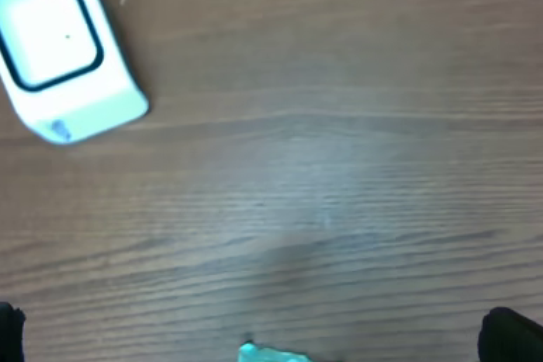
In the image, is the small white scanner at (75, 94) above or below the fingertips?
Above.
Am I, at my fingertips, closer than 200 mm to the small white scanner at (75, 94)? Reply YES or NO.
NO.
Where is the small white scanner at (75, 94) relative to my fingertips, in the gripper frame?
141 mm left, then 23 mm down, then 255 mm forward.
